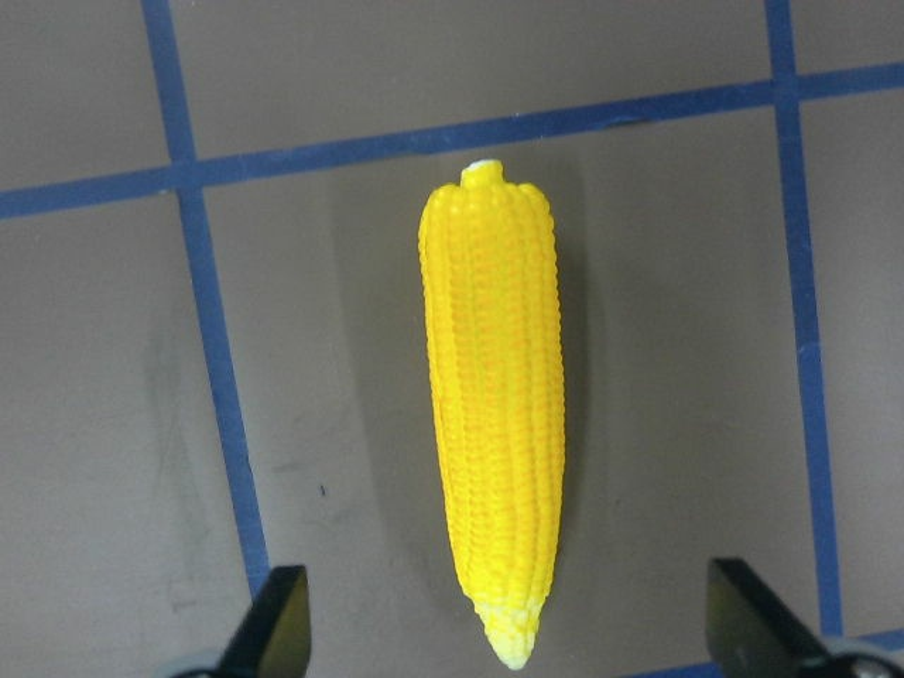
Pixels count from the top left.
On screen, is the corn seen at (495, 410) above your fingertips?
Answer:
Yes.
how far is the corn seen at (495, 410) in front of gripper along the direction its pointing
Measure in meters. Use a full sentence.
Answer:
Measured along the approach axis, the fingertips are short of the corn seen at (495, 410) by 0.067 meters.
